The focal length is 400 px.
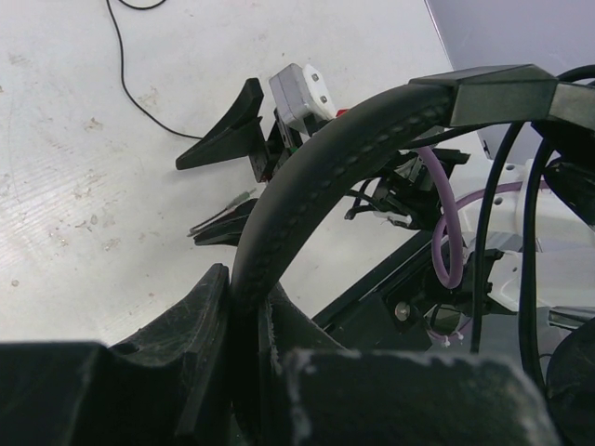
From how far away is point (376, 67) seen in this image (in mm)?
643

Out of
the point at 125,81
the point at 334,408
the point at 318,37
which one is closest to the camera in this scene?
the point at 334,408

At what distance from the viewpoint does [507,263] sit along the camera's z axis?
0.519 meters

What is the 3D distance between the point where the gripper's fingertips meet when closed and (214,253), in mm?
357

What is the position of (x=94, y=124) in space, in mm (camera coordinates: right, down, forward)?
(-226, -110, 428)

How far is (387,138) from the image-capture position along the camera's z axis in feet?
0.327

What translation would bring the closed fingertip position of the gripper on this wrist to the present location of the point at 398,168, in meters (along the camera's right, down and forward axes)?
(0.110, -0.068, 0.227)

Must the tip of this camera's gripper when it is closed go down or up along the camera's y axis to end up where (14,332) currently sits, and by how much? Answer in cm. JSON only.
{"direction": "down", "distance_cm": 9.3}

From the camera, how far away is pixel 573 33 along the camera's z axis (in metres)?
0.619

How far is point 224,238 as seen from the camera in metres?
0.377

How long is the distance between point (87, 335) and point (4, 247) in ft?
0.413

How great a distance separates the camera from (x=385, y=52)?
653 millimetres

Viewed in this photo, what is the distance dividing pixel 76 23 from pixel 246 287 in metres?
0.461

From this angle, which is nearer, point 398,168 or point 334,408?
point 334,408

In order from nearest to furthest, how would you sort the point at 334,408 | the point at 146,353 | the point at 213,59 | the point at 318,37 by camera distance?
the point at 334,408 → the point at 146,353 → the point at 213,59 → the point at 318,37

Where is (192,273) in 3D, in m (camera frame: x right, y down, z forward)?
(-0.128, 0.062, 0.480)

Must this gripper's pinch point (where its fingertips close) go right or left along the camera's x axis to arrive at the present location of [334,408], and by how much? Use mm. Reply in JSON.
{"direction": "right", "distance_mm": 22}

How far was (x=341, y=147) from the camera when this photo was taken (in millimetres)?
99

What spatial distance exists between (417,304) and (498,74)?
59.3cm

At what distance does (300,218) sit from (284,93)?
0.220m

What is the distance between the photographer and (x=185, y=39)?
19.10 inches

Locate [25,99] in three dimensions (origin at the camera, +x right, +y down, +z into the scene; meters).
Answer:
(-0.284, -0.129, 0.393)

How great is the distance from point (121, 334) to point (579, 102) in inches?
17.72

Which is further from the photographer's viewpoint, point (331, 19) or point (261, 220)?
point (331, 19)

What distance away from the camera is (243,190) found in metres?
0.518

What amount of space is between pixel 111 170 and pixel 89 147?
0.033 metres

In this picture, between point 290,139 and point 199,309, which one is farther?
point 290,139
